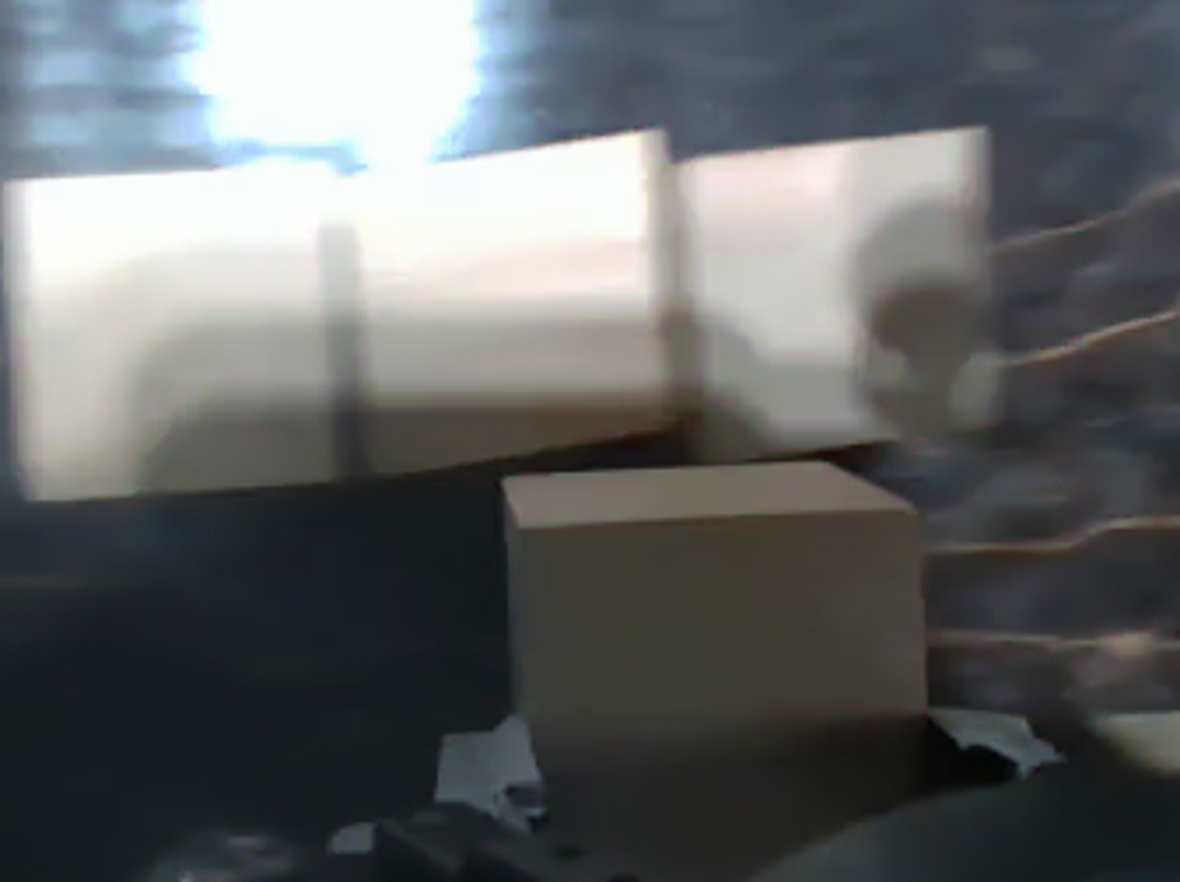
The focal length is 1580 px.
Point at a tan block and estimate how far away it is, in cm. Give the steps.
Location: (505, 218)
Edges: (504, 154), (526, 454)
Span in the image = sqrt((526 - 504)**2 + (454 - 154)**2) = 301 px
Actual span ~ 5.7 cm
Distance from the camera = focal length * actual span / span in the image = 1580 * 5.7 / 301 = 29.9 cm
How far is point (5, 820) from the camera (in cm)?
29.9
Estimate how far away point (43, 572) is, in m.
0.295
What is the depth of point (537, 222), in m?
0.298
